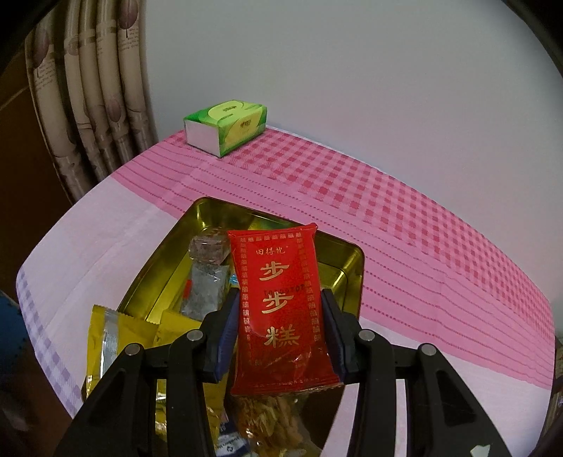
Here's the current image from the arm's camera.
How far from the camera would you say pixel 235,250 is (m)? 0.137 metres
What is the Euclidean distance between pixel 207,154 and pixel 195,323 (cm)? 30.1 centimetres
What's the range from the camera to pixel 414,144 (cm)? 31.0 centimetres
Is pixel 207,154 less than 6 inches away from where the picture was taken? No
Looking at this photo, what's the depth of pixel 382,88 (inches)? 10.7 inches
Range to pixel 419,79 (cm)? 22.4 centimetres
